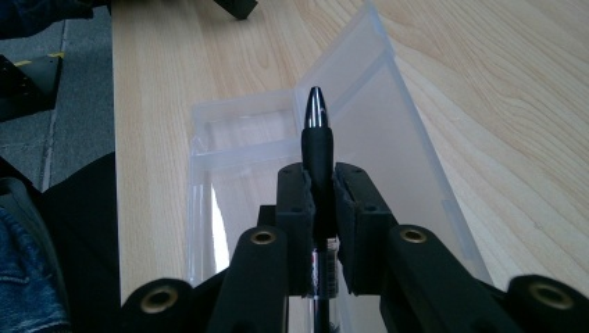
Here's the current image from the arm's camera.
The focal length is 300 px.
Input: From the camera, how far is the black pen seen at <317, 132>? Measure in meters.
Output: Close to 0.097 m.
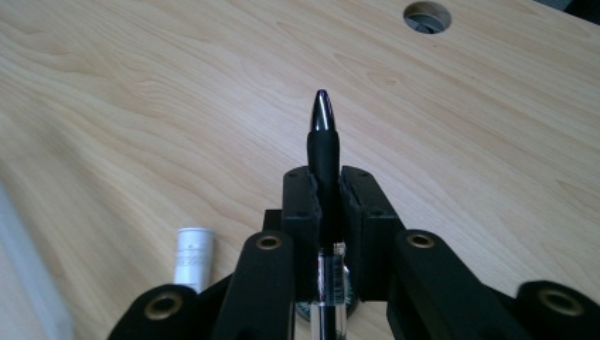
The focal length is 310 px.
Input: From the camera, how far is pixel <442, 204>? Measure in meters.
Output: Close to 0.238 m.
